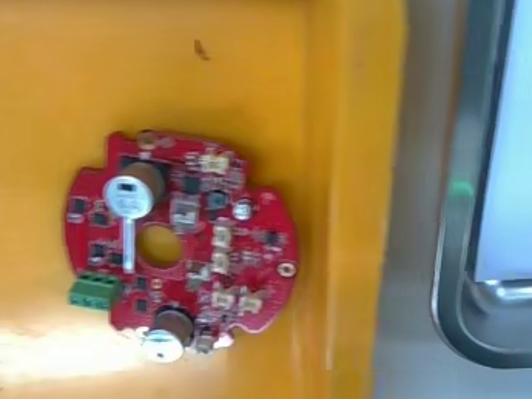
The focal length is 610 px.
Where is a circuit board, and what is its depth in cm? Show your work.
Pixel: (239, 251)
Edges: (66, 208), (296, 271)
Size in the image = sqrt((296 - 66)**2 + (271 - 208)**2) = 238 px
Real size ~ 9.0 cm
Distance = focal length * real size / size in the image = 610 * 9.0 / 238 = 23.1 cm
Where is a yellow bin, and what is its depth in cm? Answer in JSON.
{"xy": [116, 36], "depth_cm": 20.2}
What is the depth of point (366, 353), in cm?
19.9
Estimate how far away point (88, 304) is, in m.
0.23
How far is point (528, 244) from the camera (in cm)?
26.1
